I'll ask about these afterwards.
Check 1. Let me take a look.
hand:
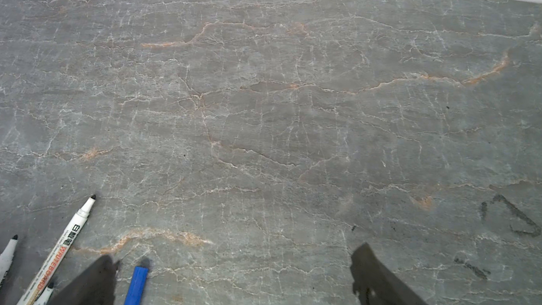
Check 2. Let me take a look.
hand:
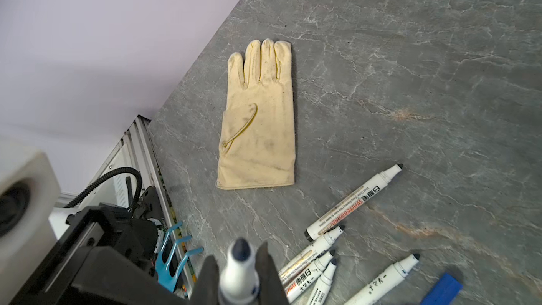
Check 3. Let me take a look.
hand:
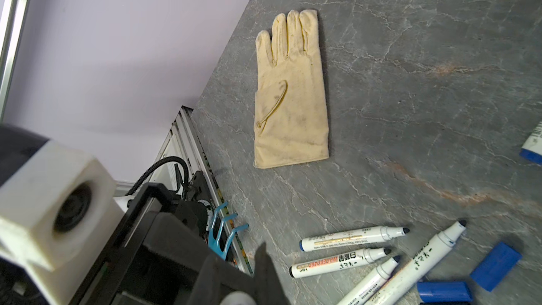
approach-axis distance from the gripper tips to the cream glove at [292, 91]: 30.8 cm
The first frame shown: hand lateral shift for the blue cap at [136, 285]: left 9.3 cm
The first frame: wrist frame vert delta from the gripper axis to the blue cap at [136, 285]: down 15.2 cm
